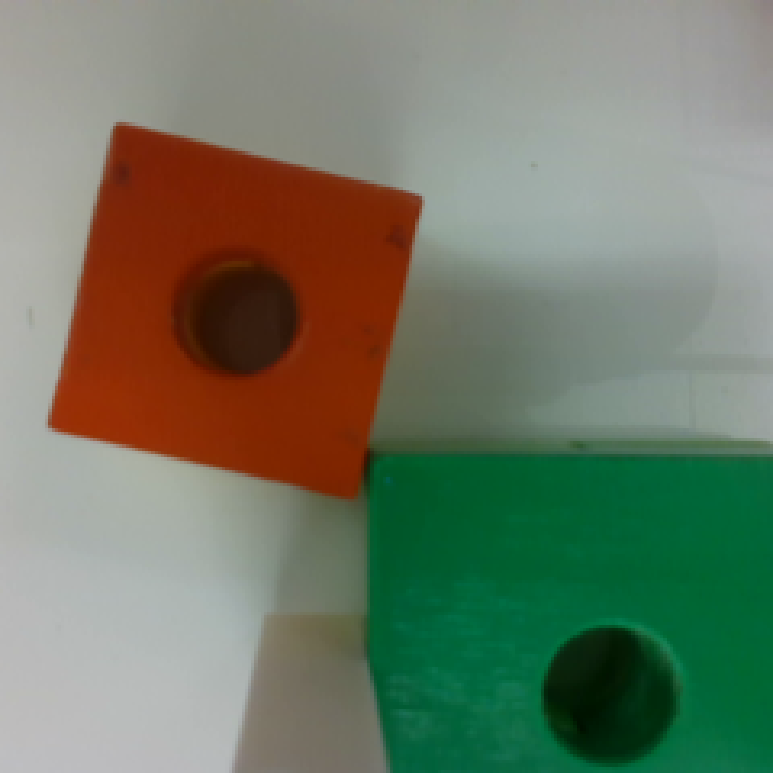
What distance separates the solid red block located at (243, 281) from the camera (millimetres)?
Approximately 119 mm.
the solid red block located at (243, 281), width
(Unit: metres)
Something like 0.035 m.
